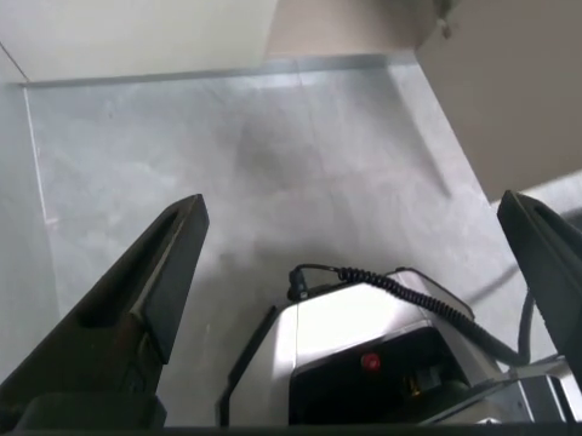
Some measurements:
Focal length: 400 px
What is the distance between the camera and the surface at column 313, row 150 in cm? No need to be exact.

92 centimetres

Depth difference? the surface at column 370, row 181 vs. the surface at column 566, row 30. Report lengths in cm. No need to be exact.

36 centimetres

Is the separation between the surface at column 176, row 96 and the camera under 70 centimetres? Answer yes or no.

no

Give an estimate of the distance between the surface at column 313, row 150 and the surface at column 176, row 96. Report lengths in cm. No need to be exact.

32 centimetres

